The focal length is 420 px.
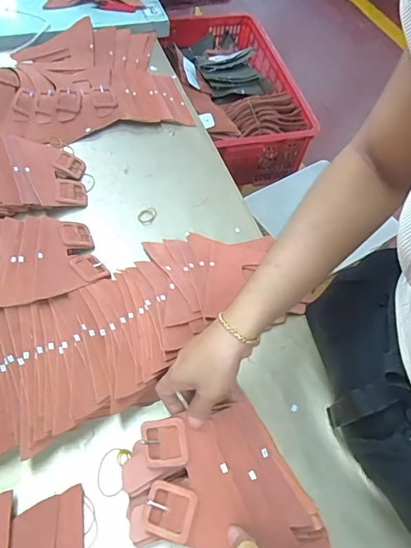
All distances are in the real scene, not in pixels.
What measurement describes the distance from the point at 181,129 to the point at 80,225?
0.29 m

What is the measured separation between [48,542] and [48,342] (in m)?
0.20

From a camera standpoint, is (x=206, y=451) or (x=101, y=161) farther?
(x=101, y=161)

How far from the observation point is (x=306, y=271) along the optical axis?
0.40m

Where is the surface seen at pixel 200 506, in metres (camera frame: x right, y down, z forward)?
(-0.006, 0.229, 0.436)

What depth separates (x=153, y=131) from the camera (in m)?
0.77

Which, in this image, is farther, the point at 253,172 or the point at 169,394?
the point at 253,172

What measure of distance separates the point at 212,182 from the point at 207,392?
1.345ft

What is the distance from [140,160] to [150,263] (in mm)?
227

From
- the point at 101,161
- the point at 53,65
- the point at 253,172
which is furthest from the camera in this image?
the point at 253,172

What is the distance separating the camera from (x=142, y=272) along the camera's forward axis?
592 millimetres

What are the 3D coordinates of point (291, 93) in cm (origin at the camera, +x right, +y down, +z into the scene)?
(23.3, -49.7, 113.8)

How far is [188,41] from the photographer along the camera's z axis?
134.3 centimetres

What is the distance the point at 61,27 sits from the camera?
858mm

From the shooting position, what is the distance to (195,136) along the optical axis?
778 millimetres

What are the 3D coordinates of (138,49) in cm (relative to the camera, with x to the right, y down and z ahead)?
(-14.8, -49.4, 88.3)

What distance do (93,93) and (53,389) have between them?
54.5 cm

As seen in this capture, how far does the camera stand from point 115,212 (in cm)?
66.6

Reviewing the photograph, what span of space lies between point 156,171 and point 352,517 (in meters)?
0.55

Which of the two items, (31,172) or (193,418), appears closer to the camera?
(193,418)

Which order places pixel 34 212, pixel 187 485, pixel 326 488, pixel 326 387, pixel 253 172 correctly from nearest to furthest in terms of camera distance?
pixel 187 485
pixel 326 488
pixel 326 387
pixel 34 212
pixel 253 172

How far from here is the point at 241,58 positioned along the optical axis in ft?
3.81

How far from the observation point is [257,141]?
1043mm
